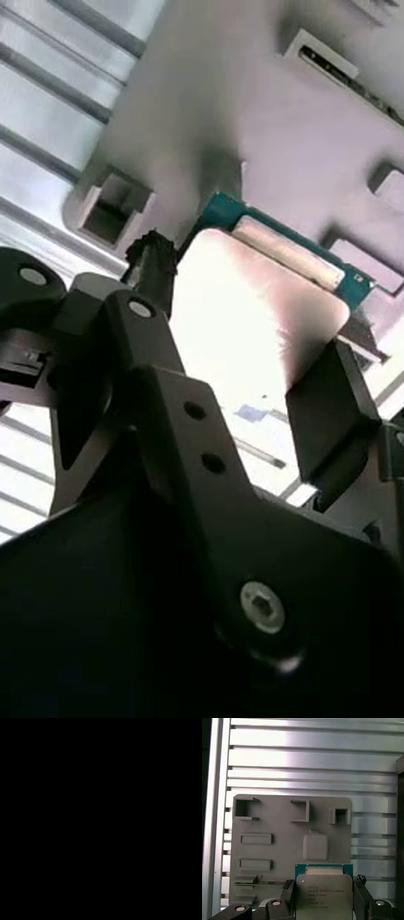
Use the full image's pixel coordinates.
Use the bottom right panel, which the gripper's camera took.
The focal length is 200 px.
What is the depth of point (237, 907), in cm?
10.5
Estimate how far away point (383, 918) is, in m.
0.096
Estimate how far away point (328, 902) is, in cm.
14.9
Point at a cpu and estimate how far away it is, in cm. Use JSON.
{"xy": [323, 898], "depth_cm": 14.9}
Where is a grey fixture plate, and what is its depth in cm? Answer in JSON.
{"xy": [277, 837], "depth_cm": 36.3}
